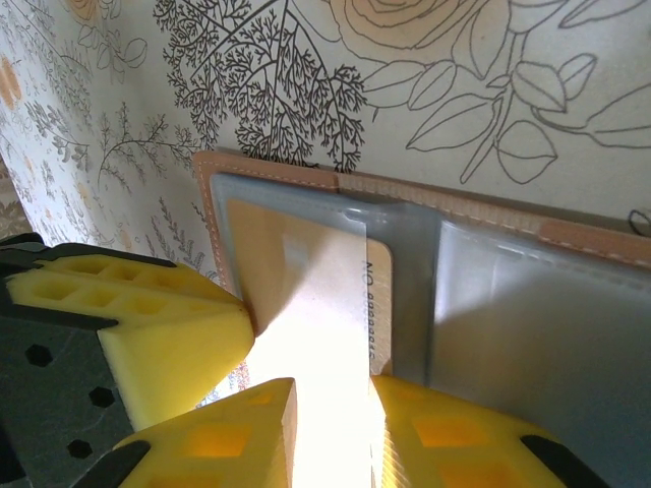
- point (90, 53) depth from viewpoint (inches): 7
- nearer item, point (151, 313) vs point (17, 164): point (151, 313)
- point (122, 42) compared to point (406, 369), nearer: point (406, 369)
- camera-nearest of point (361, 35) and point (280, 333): point (361, 35)
